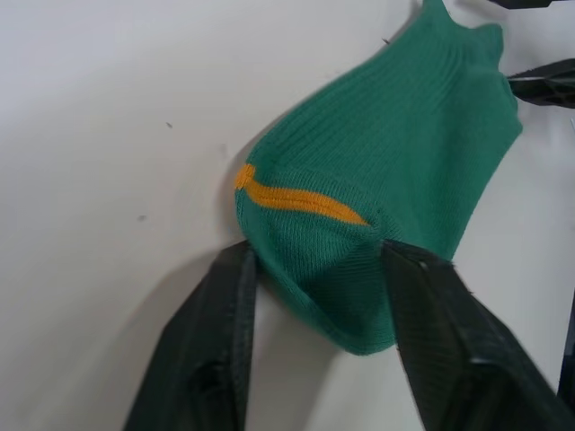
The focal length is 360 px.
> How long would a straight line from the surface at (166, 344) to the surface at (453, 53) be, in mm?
Roughly 187 mm in a straight line.
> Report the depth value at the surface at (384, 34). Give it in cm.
20.0 cm.
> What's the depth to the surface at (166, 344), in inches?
The surface at (166, 344) sits about 2.4 in away.
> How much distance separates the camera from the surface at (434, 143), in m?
Estimated at 0.151 m.
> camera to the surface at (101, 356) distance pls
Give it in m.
Approximately 0.088 m.
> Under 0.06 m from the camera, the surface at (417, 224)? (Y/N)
N
